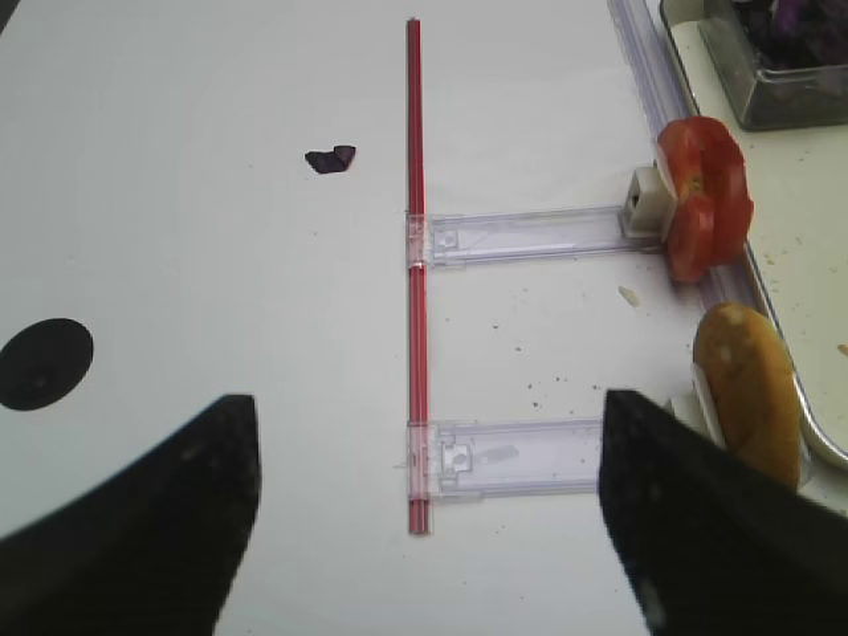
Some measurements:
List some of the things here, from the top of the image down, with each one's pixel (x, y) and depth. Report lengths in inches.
clear plastic container: [759, 97]; 16.1 in
clear plastic bracket: [663, 97]; 17.9 in
dark purple scrap: [339, 159]; 18.0 in
clear plastic bracket: [449, 240]; 16.1 in
black round disc: [45, 361]; 15.3 in
clear plastic bracket: [448, 461]; 13.1 in
red stick: [419, 505]; 12.6 in

